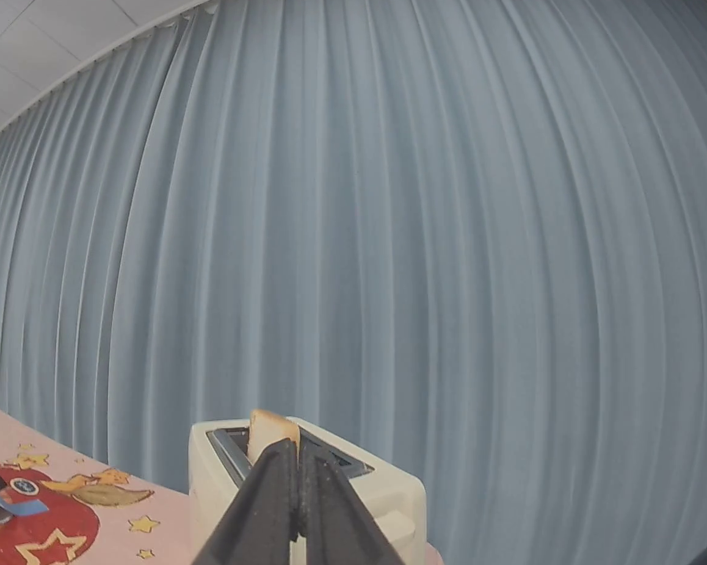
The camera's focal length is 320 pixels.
Say whether point (155,119) sits closer to the lens than point (591,246) does. Write 1 for yes and 0 for no.

0

How much distance separates the camera from point (525,393) (cm)?

Around 73.8 cm

At what distance from the camera does point (181,289) appear (cm)?

Around 100.1 cm

Estimate depth: point (561,115). Give it in cm.

Around 78.2 cm

What's the distance to point (55,270) from the camera position (cm)?

Around 115.1 cm

Give me the depth of point (380,328). Give it in cm.

Around 82.3 cm

Measure point (181,289) to point (591,246), straight line. Give it in cm.

Around 126.7 cm

